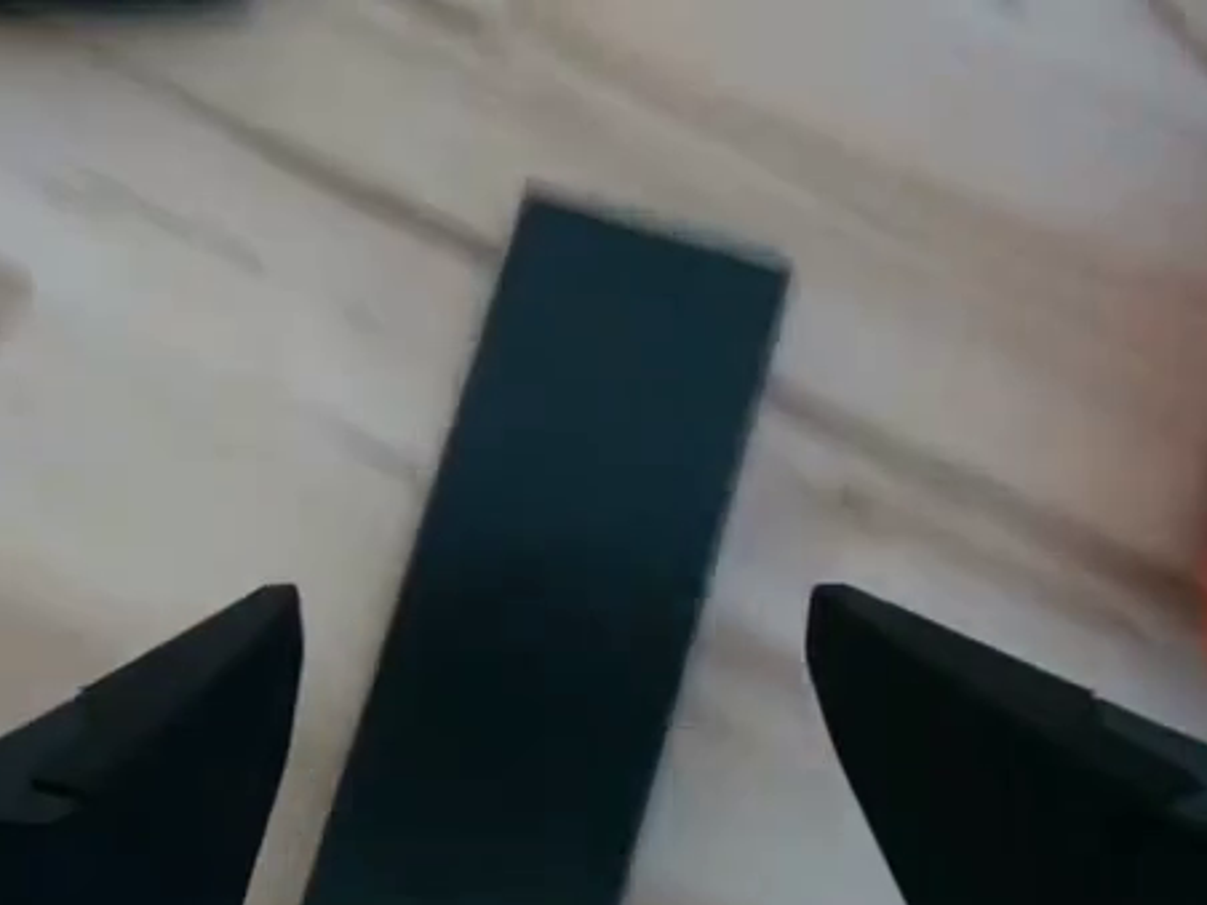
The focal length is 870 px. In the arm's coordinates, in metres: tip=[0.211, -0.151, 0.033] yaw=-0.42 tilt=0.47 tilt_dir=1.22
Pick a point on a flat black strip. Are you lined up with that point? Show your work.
Flat black strip: pixel (567, 588)
Where the gripper would land: (566, 613)
Error right in the picture ≈ 0.000 m
Error up in the picture ≈ 0.004 m
Picture right, in the arm's axes = (cos(yaw), sin(yaw)) = (cos(-0.42), sin(-0.42)) = (0.913, -0.408)
Picture up, in the arm's axes = (-sin(yaw), cos(yaw)) = (0.408, 0.913)
Move = error right × picture right + error up × picture up = 0.000 × (0.913, -0.408) + 0.004 × (0.408, 0.913) = (0.002, 0.004) m
Goal = tip + move = (0.211, -0.151) + (0.002, 0.004) = (0.213, -0.147) m
Distance to move = √(0.002² + 0.004²) = 0.004 m
Lined up (within 0.02 m)? 0.004 < 0.02, so yes
